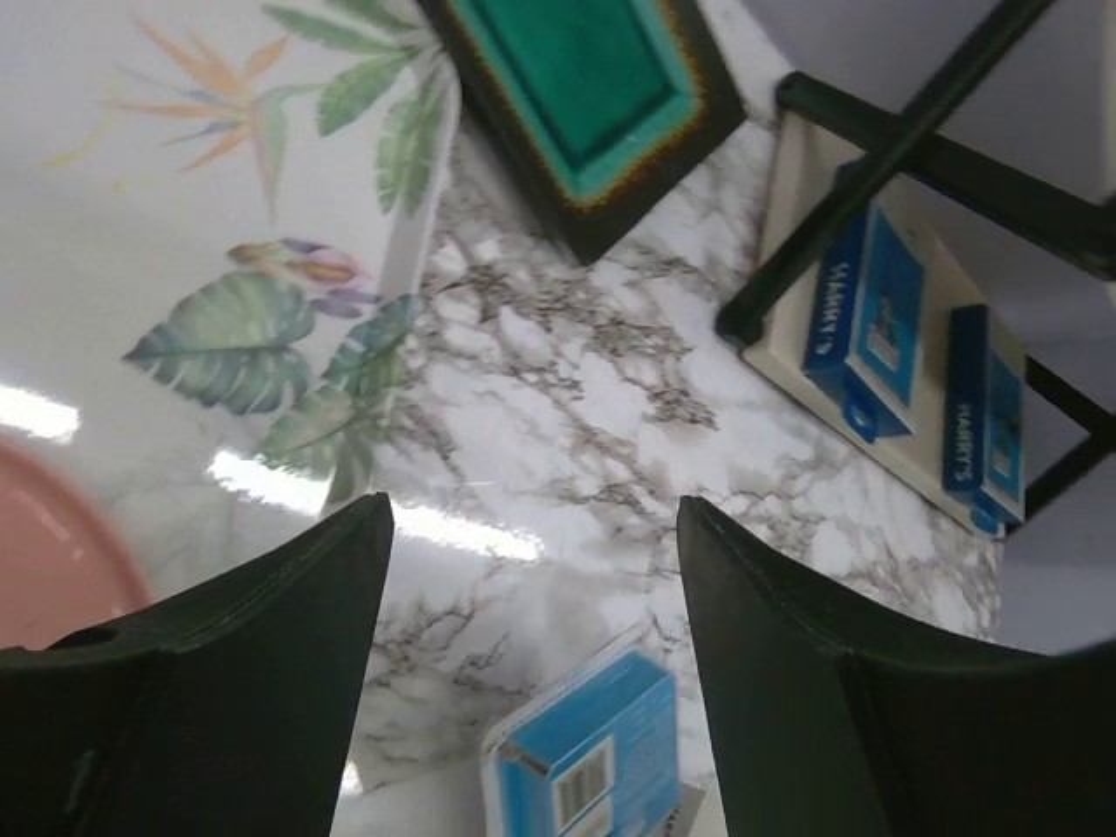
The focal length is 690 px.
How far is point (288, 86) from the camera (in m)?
0.28
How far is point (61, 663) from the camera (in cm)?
6.2
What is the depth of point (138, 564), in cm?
23.3
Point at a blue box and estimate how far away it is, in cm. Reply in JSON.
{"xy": [982, 469], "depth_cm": 60.7}
